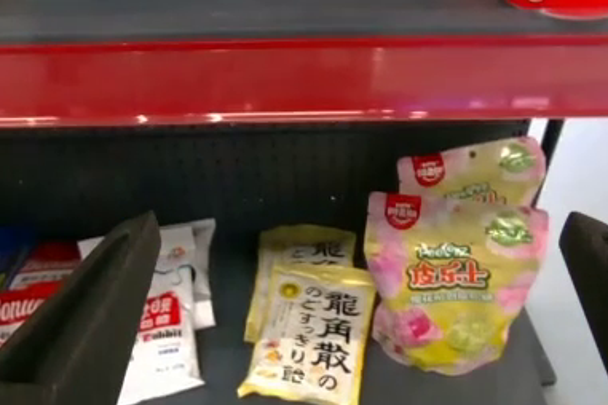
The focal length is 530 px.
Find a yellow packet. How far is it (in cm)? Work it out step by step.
Location: (310, 346)
Edge pixels: (264, 327), (365, 343)
Apparent size = √((365 - 264)² + (343 - 327)²) = 102 px
True size ≈ 11.8 cm
Depth = focal length · true size / apparent size = 530 · 11.8 / 102 = 61.3 cm
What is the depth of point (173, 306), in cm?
61.6
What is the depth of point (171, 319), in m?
0.61
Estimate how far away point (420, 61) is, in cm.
25.9
